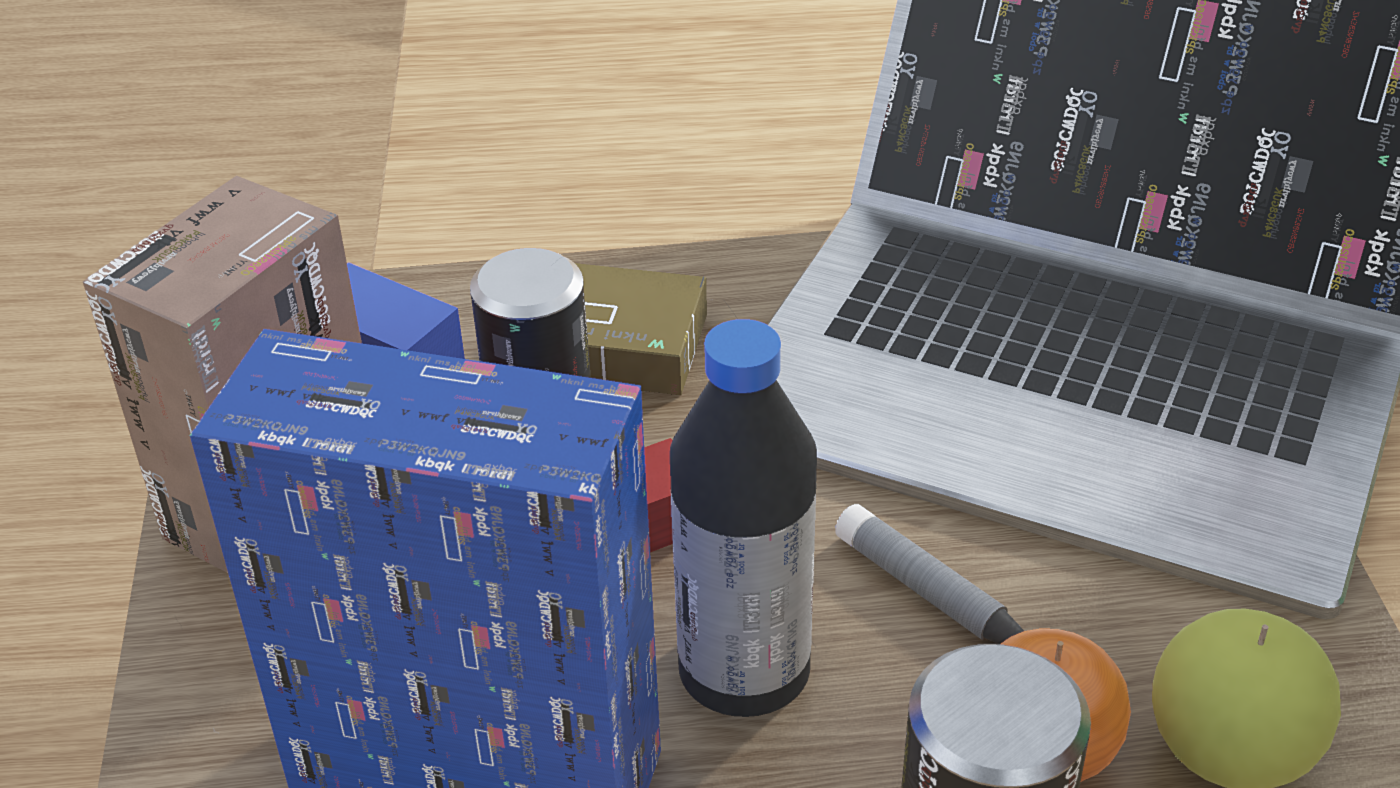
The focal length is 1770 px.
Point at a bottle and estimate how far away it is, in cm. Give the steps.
Location: (743, 530)
Edges: (672, 518), (814, 518)
Size in the image = 814 - 672 = 142 px
Physical size: about 5.9 cm
Depth = focal length * physical size / size in the image = 1770 * 5.9 / 142 = 73.5 cm
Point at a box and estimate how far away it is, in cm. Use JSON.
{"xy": [643, 325], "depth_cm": 97.0}
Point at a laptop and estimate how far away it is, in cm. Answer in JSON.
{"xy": [1122, 281], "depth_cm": 101.9}
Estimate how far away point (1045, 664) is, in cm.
66.2
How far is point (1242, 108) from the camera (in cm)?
99.6
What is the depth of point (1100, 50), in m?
1.022
